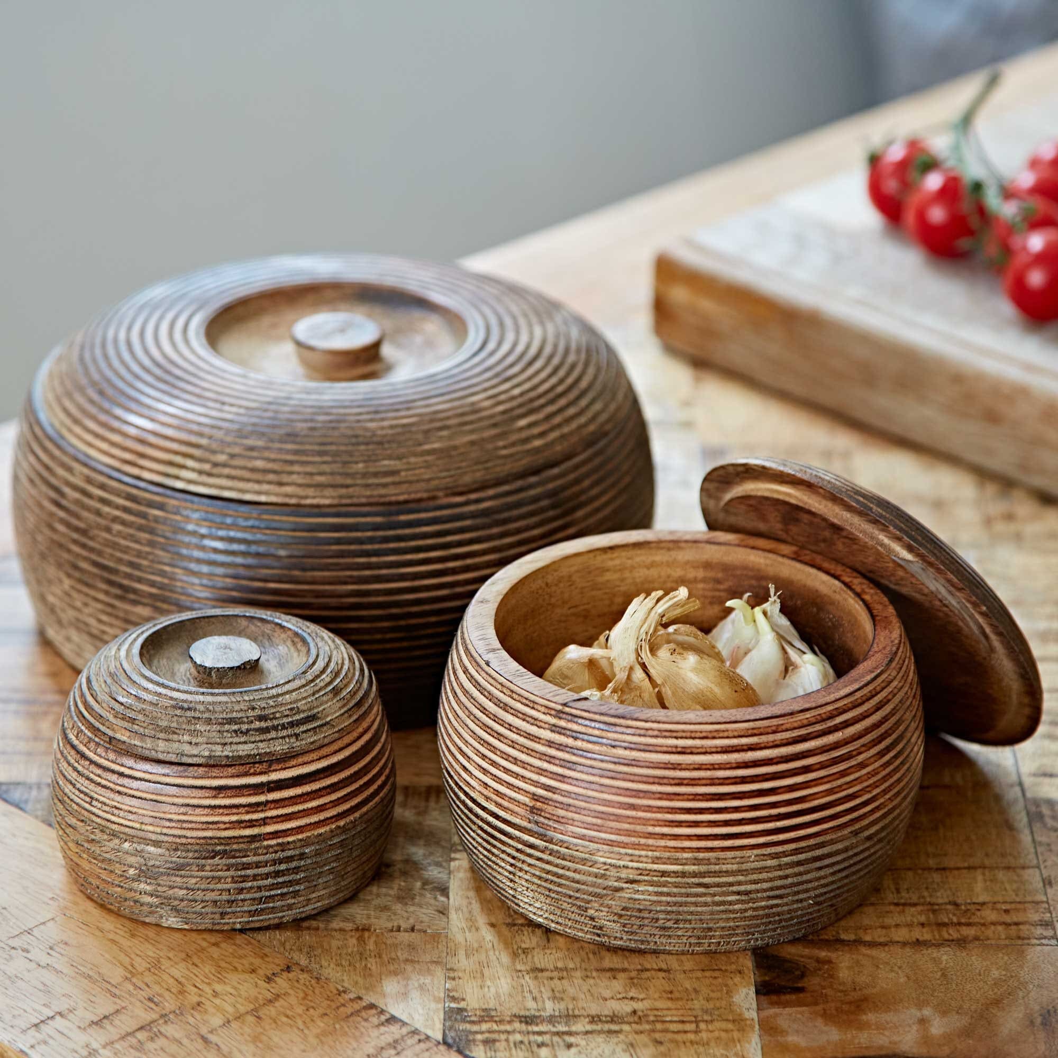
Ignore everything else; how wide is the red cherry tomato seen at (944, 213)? The red cherry tomato seen at (944, 213) has a width of 3.1 cm.
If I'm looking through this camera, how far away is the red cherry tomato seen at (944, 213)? The distance from the camera to the red cherry tomato seen at (944, 213) is 76.4 cm.
